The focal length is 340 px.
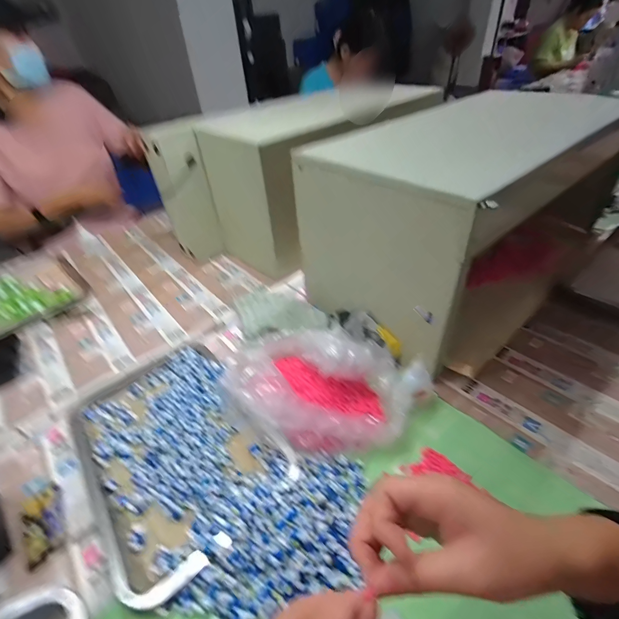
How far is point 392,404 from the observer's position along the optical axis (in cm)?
45.2

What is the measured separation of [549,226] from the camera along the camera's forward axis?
64.9cm

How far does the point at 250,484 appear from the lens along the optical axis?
38.4 centimetres

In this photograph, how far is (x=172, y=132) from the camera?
661 mm

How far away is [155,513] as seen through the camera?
382 millimetres

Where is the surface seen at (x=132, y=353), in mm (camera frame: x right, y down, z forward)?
(-317, 78, 605)

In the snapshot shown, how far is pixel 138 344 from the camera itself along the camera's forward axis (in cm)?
62.0

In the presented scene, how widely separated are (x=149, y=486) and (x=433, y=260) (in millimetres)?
449

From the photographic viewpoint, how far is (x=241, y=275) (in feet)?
2.522

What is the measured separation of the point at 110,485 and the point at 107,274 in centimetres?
56.1

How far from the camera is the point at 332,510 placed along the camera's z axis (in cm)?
35.4

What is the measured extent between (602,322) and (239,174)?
2.336 ft

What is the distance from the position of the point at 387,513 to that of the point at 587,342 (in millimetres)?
470

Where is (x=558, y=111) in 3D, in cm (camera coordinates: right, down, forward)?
(46.2, -36.8, 62.6)

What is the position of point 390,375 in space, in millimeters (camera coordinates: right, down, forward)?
(108, 88, 448)

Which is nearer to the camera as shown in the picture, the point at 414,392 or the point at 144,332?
the point at 414,392

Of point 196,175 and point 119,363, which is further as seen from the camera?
point 196,175

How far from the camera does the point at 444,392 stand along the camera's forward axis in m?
0.474

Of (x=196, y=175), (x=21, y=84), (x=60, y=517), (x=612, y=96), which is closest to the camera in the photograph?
(x=60, y=517)

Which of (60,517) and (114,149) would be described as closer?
(60,517)

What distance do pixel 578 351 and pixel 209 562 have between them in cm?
54.8

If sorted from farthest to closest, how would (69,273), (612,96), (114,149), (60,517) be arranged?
(114,149) > (69,273) > (612,96) > (60,517)

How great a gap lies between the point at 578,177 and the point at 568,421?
61.1 centimetres
